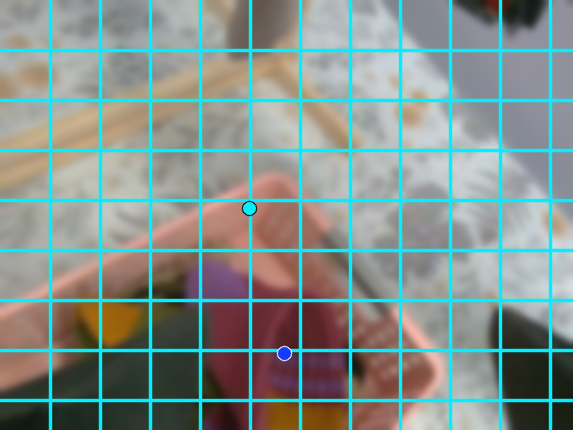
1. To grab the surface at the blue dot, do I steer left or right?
left
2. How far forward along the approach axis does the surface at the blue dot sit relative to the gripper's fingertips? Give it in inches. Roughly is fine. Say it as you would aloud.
four inches
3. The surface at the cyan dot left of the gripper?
yes
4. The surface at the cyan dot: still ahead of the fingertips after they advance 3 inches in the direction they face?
yes
